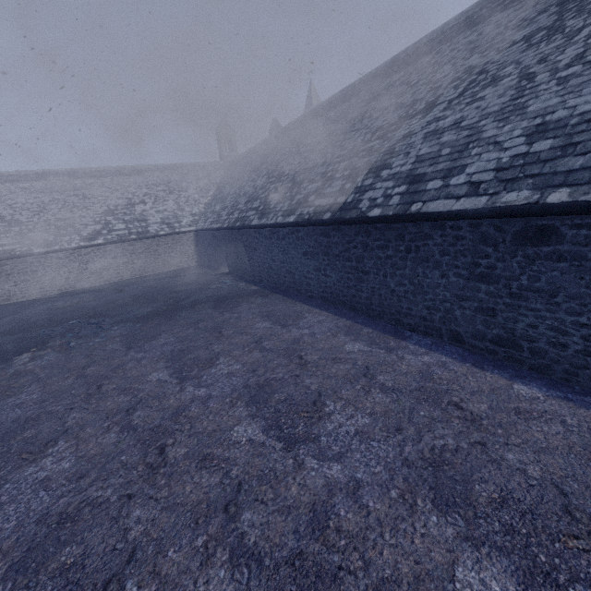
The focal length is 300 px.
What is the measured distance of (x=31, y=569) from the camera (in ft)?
10.5

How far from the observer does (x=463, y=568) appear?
269 cm

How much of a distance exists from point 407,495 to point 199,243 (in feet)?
79.3

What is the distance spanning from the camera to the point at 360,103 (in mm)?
13234

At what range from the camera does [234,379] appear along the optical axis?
6.36 meters

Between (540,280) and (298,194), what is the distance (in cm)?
889

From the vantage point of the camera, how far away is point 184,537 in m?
3.29

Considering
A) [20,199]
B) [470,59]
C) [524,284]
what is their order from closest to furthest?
[524,284] < [470,59] < [20,199]

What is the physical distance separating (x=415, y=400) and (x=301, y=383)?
6.90ft

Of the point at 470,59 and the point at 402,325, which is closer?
the point at 402,325

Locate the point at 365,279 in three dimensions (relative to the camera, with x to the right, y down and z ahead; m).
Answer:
(1.98, -0.46, 8.40)

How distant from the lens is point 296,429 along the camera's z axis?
4.67m

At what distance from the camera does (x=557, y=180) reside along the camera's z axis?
4.46 metres

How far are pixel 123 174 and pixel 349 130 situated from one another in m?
22.7

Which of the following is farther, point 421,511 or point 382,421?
point 382,421

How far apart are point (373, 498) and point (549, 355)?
3.94 meters

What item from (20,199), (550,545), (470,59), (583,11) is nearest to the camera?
(550,545)

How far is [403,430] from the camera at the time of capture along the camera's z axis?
14.3ft

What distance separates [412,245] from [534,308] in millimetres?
2621

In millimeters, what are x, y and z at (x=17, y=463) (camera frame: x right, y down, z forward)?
(-4516, 2719, 4793)

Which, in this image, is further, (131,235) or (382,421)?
(131,235)

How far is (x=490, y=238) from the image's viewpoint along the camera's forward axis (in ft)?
17.4

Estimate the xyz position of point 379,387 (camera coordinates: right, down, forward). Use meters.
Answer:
(1.54, 1.69, 5.43)
